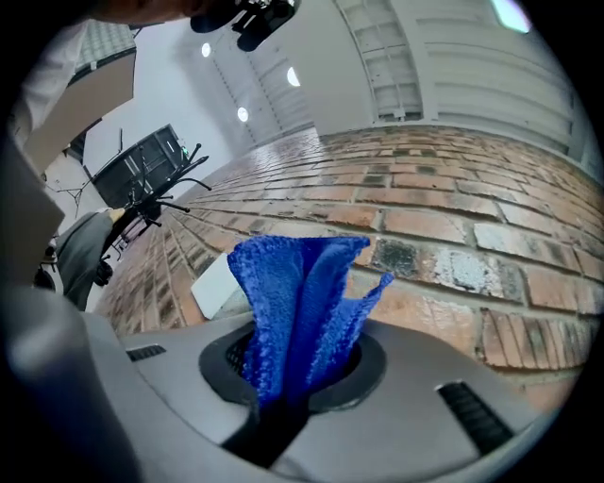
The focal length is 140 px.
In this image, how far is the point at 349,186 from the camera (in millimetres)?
269

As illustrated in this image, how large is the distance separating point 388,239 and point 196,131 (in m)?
5.36

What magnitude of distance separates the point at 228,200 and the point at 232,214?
0.569ft

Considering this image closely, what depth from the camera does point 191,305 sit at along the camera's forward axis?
0.612 ft

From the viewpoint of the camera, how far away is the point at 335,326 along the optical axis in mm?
67

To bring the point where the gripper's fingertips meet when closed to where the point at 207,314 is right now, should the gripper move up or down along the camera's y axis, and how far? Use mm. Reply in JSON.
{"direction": "down", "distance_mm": 46}

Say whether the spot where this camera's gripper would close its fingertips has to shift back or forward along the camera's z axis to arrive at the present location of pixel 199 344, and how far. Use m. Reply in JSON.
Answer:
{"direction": "back", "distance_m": 0.057}

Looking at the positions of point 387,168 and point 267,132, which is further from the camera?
point 267,132

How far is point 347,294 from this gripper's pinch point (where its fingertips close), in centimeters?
5.5

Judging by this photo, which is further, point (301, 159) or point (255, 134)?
point (255, 134)

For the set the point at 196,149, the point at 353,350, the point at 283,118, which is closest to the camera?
the point at 353,350

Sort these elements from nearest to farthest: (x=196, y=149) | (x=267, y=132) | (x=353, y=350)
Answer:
(x=353, y=350) → (x=196, y=149) → (x=267, y=132)

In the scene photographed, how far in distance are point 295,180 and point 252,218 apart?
0.17 metres

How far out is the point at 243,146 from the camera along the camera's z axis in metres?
3.98

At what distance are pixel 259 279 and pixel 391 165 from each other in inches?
14.24

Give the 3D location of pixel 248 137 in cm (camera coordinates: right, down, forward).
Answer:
(-177.3, -334.7, 392.6)

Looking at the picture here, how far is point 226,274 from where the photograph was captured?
196 mm

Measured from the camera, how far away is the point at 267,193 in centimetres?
39.9

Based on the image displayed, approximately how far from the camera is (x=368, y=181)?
0.26 m

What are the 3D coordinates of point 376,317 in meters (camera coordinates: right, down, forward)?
(0.062, 0.067, 0.105)

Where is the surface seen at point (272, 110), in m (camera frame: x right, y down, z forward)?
(-0.840, -3.536, 3.092)

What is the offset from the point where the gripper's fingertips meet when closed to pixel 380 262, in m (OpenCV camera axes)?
(0.089, -0.028, 0.032)

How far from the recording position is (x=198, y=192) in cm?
121.5

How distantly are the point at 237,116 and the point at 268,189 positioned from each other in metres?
5.19

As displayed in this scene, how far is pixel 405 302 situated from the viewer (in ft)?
0.34

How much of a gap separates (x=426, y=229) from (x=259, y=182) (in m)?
0.55

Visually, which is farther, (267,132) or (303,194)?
(267,132)
